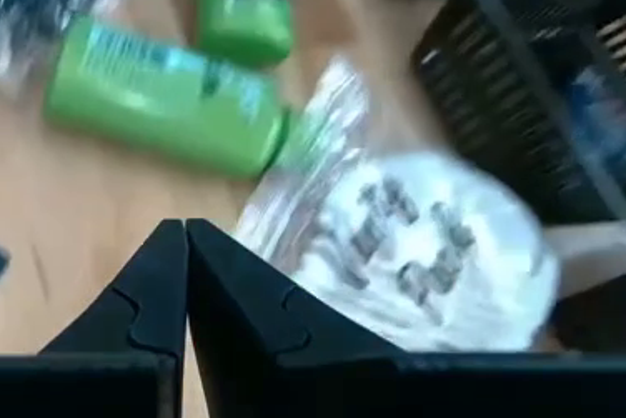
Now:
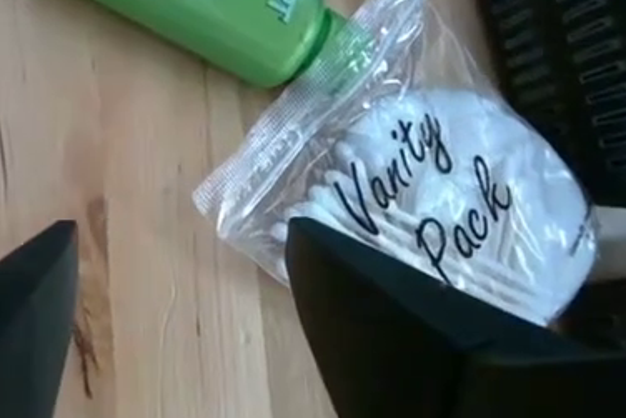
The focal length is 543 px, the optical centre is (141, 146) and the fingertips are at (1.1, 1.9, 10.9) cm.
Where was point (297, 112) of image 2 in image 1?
[276, 194]
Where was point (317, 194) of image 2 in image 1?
[307, 260]
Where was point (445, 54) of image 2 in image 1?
[390, 125]
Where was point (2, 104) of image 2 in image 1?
[33, 229]
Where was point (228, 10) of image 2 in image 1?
[204, 125]
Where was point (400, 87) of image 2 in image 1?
[357, 159]
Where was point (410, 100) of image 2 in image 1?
[368, 169]
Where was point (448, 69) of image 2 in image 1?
[395, 137]
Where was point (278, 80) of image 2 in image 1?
[256, 172]
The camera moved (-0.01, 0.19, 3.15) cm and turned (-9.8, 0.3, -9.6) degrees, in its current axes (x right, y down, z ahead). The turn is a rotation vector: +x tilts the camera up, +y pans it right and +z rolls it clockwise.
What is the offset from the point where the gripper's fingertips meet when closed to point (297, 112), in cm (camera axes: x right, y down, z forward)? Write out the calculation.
Same point in image 1: (276, 194)
Lens distortion: small
Corrected for the turn = (276, 194) rotated by (9.8, -0.3, 9.6) degrees = (270, 123)
Parallax in x = 270 - 297 = -27 px
Pixels from centre = 270 - 141 = 129 px
Depth = (focal length × move right - pixels from centre × move ahead) / parallax = (543 × (-0.01) - 129 × 3.15) / (-27) = (-5.43 - 406.35) / (-27) = -411.78 / (-27) = 15.3 cm
Right of the camera = (x - centre x) × depth / focal length = (297 - 141) × 15.3 / 543 = 4.4 cm
Down from the camera = (y - centre y) × depth / focal length = (112 - 146) × 15.3 / 543 = -1.0 cm
From the fingertips = (right, down, depth) - fingertips = (4.4, -1.0, 15.3) - (1.1, 1.9, 10.9) = (3.3, -2.9, 4.4) cm
Between the fingers? no
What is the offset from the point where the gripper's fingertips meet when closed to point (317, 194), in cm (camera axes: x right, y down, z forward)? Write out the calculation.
Same point in image 1: (307, 260)
Lens distortion: small
Corrected for the turn = (307, 260) rotated by (9.8, -0.3, 9.6) degrees = (287, 191)
Parallax in x = 287 - 317 = -30 px
Pixels from centre = 287 - 141 = 146 px
Depth = (focal length × move right - pixels from centre × move ahead) / parallax = (543 × (-0.01) - 146 × 3.15) / (-30) = (-5.43 - 459.9) / (-30) = -465.33 / (-30) = 15.5 cm
Right of the camera = (x - centre x) × depth / focal length = (317 - 141) × 15.5 / 543 = 5.0 cm
Down from the camera = (y - centre y) × depth / focal length = (194 - 146) × 15.5 / 543 = 1.4 cm
From the fingertips = (right, down, depth) - fingertips = (5.0, 1.4, 15.5) - (1.1, 1.9, 10.9) = (3.9, -0.5, 4.6) cm
Between the fingers? no
